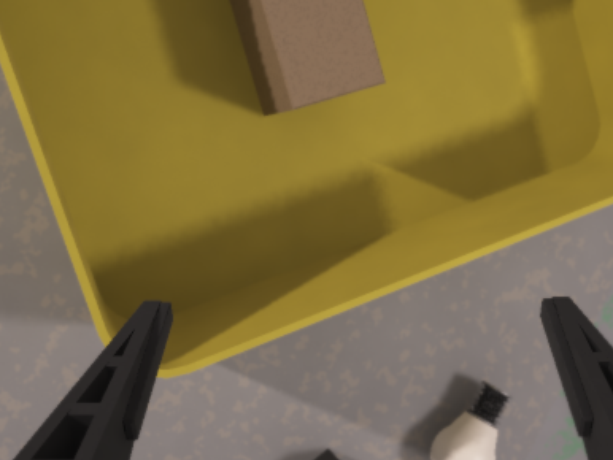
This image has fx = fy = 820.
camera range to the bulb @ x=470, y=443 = 37.5 cm
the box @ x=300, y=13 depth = 30.8 cm
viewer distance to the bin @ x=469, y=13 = 38.2 cm
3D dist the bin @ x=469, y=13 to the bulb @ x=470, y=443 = 20.1 cm
